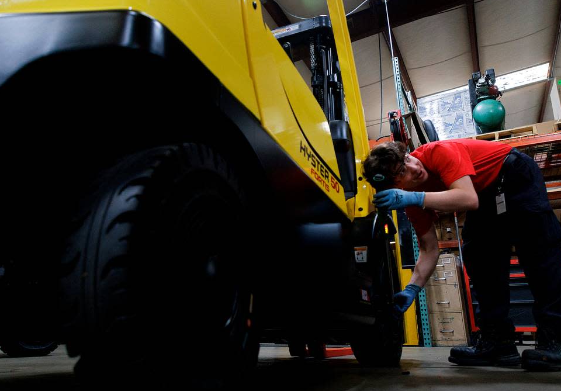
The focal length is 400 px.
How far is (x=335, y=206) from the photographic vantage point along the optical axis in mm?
1720

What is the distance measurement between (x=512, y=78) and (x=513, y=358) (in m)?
8.54

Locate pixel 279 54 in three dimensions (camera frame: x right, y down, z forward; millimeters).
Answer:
(-3, -476, 1344)

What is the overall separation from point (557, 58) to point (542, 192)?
317 inches

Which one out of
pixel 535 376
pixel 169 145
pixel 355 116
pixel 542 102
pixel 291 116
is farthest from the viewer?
pixel 542 102

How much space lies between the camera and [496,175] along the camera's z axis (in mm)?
2218

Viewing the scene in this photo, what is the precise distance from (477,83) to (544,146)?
1.18 metres

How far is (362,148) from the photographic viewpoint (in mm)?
2495

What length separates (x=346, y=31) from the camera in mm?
2495

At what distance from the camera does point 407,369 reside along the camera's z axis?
2264 mm

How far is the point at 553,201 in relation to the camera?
191 inches

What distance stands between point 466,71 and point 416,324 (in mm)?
5889

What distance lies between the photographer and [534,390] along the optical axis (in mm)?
1400

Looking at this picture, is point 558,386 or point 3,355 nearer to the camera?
point 558,386

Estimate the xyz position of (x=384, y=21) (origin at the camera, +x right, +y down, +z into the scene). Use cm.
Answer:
(167, -281, 641)

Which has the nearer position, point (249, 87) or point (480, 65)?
point (249, 87)

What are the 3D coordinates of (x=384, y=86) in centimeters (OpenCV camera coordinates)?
(228, -239, 881)

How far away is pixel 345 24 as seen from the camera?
2.48 m

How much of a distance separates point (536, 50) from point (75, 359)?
9.21 metres

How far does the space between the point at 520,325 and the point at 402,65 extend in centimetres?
551

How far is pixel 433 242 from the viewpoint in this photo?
2434 millimetres

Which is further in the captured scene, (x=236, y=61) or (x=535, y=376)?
(x=535, y=376)

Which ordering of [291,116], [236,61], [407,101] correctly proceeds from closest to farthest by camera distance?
1. [236,61]
2. [291,116]
3. [407,101]
